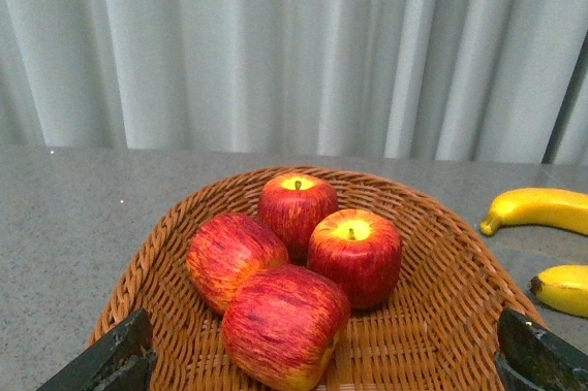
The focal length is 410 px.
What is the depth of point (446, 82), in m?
0.594
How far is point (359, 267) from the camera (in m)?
0.274
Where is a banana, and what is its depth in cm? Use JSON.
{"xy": [576, 289], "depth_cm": 31.3}
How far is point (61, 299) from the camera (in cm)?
33.1
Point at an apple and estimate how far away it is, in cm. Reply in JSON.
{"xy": [284, 322], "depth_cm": 21.6}
